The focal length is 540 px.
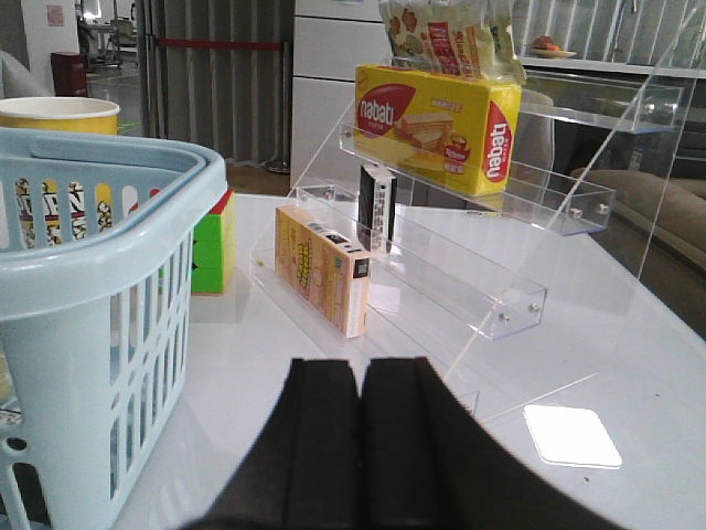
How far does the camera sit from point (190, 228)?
281mm

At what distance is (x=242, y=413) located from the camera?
40.7cm

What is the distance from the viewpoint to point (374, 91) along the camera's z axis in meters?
0.556

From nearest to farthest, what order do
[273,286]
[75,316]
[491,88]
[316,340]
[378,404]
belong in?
[378,404] → [75,316] → [491,88] → [316,340] → [273,286]

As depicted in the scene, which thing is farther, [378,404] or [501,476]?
[378,404]

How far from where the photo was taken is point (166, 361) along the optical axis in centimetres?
35.5

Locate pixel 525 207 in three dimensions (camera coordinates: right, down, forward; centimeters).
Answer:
(14.7, -3.8, 45.4)

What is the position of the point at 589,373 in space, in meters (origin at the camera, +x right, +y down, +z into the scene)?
(0.215, 0.109, 0.490)

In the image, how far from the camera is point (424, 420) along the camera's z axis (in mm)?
92

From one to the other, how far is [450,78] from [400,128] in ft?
0.249

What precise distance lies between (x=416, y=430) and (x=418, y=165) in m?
0.444

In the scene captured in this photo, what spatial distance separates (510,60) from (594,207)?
16.9 centimetres

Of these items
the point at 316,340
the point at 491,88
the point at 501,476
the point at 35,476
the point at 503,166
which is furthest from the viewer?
the point at 316,340

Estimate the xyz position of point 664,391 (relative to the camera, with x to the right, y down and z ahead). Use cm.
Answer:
(27.1, 12.0, 47.2)

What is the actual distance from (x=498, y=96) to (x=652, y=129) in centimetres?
11.3

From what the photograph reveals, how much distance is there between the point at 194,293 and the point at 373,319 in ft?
0.621

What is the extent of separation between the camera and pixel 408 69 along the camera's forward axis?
53.6 cm

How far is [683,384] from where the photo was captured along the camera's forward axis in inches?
19.01

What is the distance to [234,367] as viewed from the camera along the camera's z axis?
0.460m

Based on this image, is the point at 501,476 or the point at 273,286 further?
the point at 273,286

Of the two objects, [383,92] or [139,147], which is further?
[383,92]

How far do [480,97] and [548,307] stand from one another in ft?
0.910

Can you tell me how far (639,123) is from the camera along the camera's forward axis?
0.382 m
